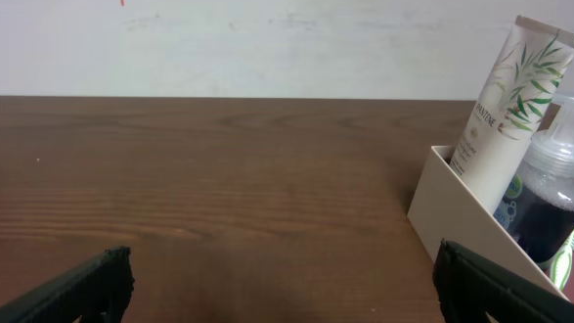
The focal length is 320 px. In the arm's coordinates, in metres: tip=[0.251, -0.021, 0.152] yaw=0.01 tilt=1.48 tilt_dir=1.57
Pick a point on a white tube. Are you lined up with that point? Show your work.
White tube: at (541, 47)
Where the gripper would land, going straight down: below the picture
Offset right in the picture ≈ 0.176 m
Offset up in the picture ≈ 0.149 m
Picture right, in the arm's axes = (cos(yaw), sin(yaw)) = (cos(0.01), sin(0.01)) = (1.000, 0.010)
Picture up, in the arm's axes = (-sin(yaw), cos(yaw)) = (-0.010, 1.000)
Move = offset right × picture right + offset up × picture up = 0.176 × (1.000, 0.010) + 0.149 × (-0.010, 1.000) = (0.175, 0.151) m
Target = tip + move = (0.251, -0.021) + (0.175, 0.151) = (0.426, 0.130) m
Distance to move = √(0.175² + 0.151²) = 0.231 m
Lined up (within 0.02 m)? 0.231 ≥ 0.02, so no
